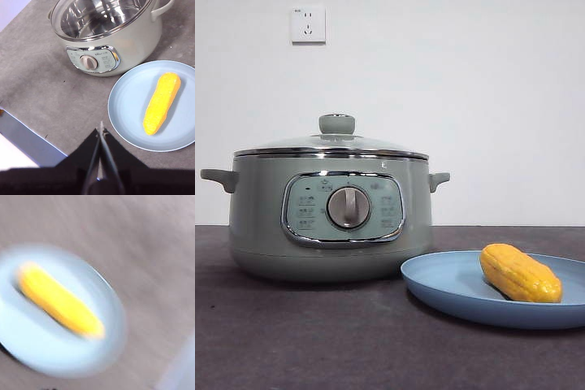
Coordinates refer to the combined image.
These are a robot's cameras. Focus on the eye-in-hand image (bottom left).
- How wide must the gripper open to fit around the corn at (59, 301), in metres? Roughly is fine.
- 0.05m
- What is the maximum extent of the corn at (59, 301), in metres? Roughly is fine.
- 0.15m
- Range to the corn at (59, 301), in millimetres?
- 491mm
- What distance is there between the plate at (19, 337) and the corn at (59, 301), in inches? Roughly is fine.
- 3in
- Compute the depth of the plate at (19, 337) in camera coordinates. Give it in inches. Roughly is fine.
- 19in
